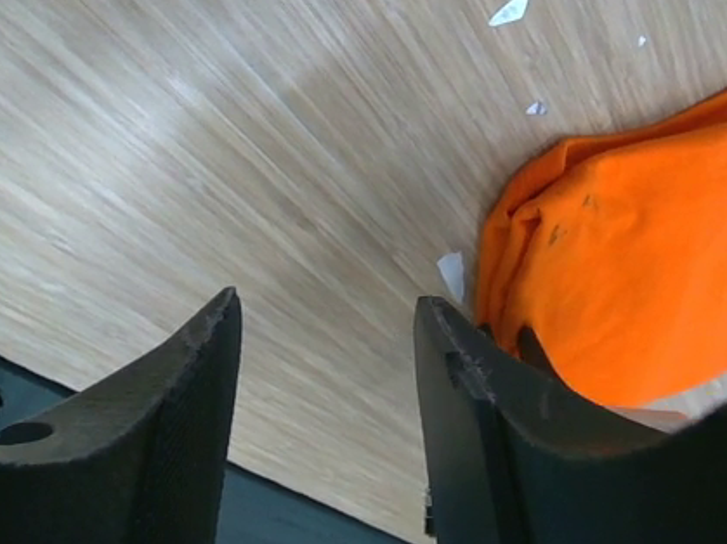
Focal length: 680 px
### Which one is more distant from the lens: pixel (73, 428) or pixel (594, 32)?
pixel (594, 32)

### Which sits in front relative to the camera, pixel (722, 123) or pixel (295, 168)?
pixel (295, 168)

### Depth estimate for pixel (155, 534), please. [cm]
8.2 centimeters

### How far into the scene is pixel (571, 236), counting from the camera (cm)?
29.5 centimeters

